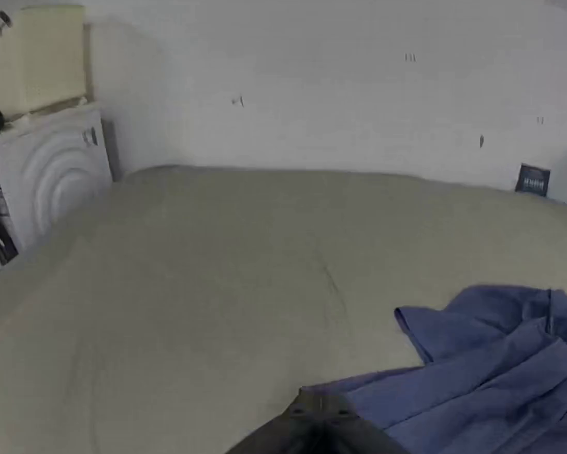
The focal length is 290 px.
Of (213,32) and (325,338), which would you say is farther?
(213,32)

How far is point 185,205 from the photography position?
776 mm

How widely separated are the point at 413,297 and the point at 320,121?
83.8 centimetres

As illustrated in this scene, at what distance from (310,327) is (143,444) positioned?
25.4cm

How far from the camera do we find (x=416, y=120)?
3.297 feet

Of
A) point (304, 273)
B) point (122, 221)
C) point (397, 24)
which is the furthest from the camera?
point (397, 24)

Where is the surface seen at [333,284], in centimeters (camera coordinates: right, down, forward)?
(7.9, 9.1, 45.5)

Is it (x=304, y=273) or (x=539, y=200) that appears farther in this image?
(x=539, y=200)

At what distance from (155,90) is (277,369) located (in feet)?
4.038

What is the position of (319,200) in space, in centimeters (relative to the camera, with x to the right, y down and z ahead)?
(9.7, -7.3, 79.3)

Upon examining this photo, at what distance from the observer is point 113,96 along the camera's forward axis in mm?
1153

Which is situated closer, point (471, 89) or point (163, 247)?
point (163, 247)

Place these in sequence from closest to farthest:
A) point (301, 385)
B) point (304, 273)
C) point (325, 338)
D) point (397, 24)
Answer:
point (301, 385)
point (325, 338)
point (304, 273)
point (397, 24)

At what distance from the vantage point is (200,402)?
27.8 centimetres

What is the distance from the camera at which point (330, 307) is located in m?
0.409

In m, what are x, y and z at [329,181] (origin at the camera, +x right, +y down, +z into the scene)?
(0.148, -0.151, 0.954)

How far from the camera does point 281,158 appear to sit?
3.829ft

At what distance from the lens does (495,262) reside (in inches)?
19.79

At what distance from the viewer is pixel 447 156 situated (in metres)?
1.036

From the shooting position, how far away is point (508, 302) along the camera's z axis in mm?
352

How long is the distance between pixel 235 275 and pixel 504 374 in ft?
1.377

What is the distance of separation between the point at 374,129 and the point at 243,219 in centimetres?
66.8

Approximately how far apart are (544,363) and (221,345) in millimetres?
418
